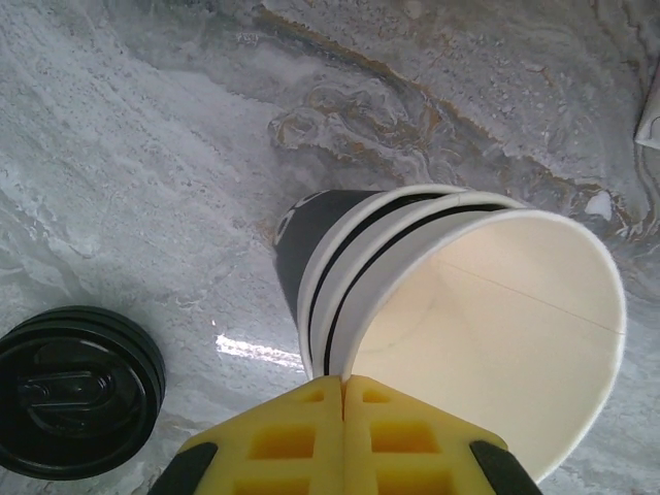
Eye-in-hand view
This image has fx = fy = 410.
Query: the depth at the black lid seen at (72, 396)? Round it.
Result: 22 centimetres.
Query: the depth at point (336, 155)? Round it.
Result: 24 centimetres.
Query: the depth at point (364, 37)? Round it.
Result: 23 centimetres.
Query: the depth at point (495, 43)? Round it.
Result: 24 centimetres.
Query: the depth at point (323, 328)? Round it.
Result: 10 centimetres.
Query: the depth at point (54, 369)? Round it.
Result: 22 centimetres.
